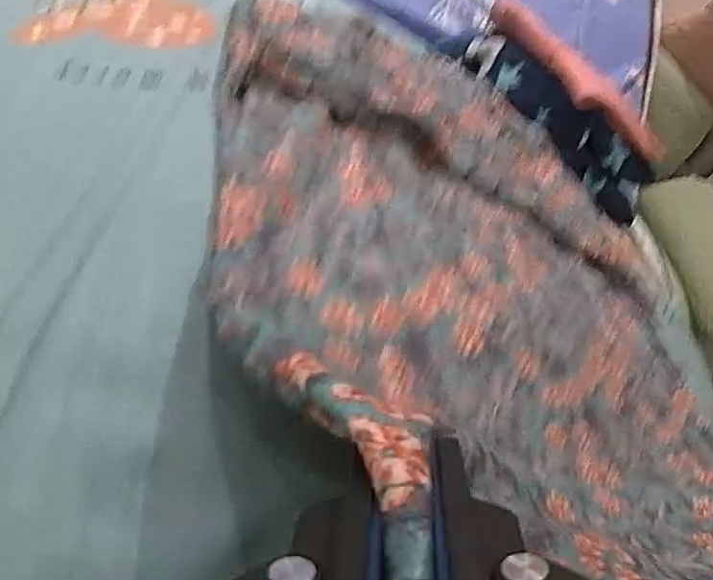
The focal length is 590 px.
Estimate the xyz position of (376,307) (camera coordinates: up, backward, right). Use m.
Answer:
(-0.008, -0.274, 0.009)

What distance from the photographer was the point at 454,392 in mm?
269

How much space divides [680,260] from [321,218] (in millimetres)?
1334

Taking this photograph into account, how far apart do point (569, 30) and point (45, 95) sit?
1297 millimetres

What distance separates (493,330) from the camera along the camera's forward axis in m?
0.317

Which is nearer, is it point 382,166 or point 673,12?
point 382,166

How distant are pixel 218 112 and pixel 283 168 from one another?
0.060 m

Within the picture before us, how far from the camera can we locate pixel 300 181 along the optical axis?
308 millimetres

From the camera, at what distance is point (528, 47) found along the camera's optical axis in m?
0.710

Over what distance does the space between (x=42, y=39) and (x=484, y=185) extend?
0.356 metres

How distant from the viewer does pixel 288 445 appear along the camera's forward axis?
21.0 cm

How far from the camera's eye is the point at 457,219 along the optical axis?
15.39 inches

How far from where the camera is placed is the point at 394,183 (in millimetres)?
371

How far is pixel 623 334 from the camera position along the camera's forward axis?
0.441 metres

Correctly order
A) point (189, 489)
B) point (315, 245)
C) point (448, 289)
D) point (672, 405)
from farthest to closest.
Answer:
point (672, 405), point (448, 289), point (315, 245), point (189, 489)

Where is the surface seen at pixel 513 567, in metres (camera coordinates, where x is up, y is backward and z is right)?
(-0.039, -0.075, 0.022)

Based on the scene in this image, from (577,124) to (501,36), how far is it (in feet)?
0.704

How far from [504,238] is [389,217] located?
4.82 inches

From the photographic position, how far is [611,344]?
0.411 m

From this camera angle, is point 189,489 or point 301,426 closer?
point 189,489

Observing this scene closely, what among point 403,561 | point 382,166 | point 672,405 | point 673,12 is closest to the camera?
point 403,561

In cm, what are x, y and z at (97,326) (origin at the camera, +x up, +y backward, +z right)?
(-1.3, -20.4, -9.7)

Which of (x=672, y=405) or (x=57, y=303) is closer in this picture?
(x=57, y=303)
